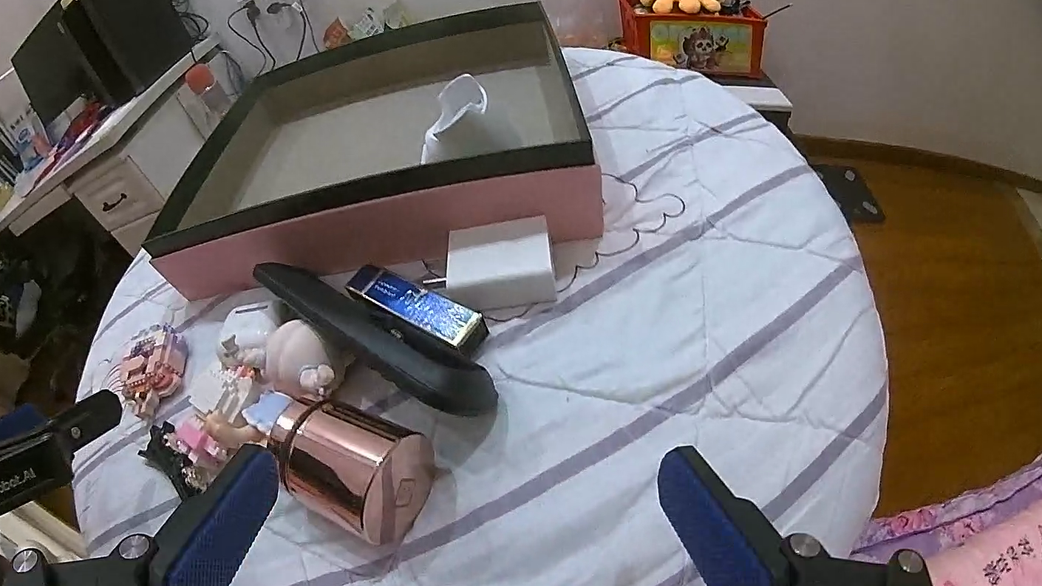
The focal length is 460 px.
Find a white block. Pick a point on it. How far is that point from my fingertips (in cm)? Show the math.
Where the fingertips would meet: pixel (468, 447), depth: about 12.9 cm
White block: pixel (500, 266), depth: about 20.5 cm
Forward = object depth - fingertip depth = 20.5 - 12.9 = 7.6 cm
Right of the fingertips: about 1.5 cm
Down from the fingertips: about -6.1 cm
Straight-line distance = sqrt(forward^2 + right^2 + down^2) = sqrt(7.6^2 + 1.5^2 + (-6.1)^2) = 9.9 cm
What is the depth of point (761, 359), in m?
0.164
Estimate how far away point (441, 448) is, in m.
0.182
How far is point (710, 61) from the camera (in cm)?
80.3
